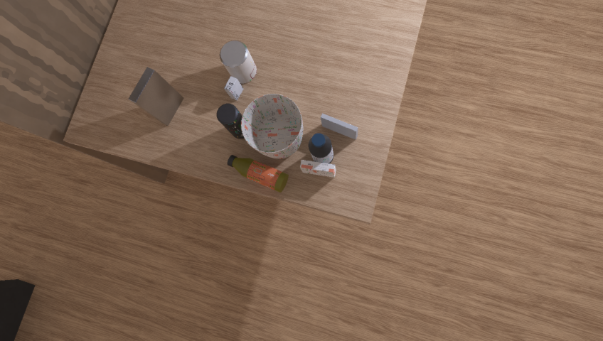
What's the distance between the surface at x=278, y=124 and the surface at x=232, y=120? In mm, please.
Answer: 159mm
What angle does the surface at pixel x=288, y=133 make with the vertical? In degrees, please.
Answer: 90°
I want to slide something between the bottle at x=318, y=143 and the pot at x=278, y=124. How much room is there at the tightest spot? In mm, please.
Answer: 27mm
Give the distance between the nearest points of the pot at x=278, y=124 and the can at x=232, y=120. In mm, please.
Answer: 7mm
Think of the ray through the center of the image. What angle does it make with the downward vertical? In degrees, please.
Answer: 14°
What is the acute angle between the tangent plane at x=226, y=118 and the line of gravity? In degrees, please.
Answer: 88°
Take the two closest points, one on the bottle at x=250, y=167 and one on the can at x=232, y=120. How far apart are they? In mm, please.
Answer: 50mm
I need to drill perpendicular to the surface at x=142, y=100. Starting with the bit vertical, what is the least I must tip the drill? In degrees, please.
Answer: 90°
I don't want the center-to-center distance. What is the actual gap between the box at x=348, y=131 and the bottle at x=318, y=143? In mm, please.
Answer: 45mm
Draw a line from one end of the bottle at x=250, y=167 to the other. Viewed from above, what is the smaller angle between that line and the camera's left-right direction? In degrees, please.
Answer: 25°
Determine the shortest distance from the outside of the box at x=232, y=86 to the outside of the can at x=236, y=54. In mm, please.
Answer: 9mm
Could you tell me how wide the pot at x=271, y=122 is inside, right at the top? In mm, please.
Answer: 146mm
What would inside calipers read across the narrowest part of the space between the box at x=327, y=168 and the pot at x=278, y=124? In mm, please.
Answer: 33mm
